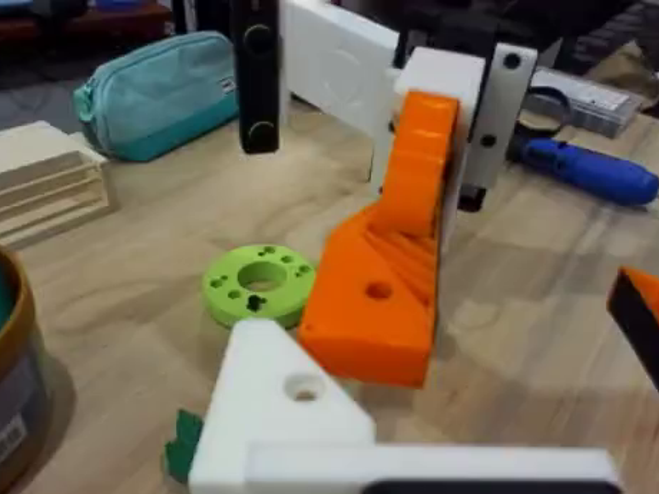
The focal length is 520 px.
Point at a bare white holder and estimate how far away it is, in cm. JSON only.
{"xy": [278, 408], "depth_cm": 10.6}
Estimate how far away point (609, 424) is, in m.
0.354
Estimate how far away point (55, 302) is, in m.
0.387
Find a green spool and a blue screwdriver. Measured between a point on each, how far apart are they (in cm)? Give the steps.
Green spool: at (260, 281), depth: about 42.6 cm
Blue screwdriver: at (592, 165), depth: about 59.2 cm
Difference in the image plane: about 36.3 cm
Depth difference = 59.2 - 42.6 = 16.6 cm
Total distance = sqrt(difference in the image plane^2 + depth difference^2) = sqrt(36.3^2 + 16.6^2) = 39.9 cm
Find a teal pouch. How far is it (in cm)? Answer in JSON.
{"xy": [155, 89], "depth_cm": 56.4}
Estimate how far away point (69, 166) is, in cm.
46.5
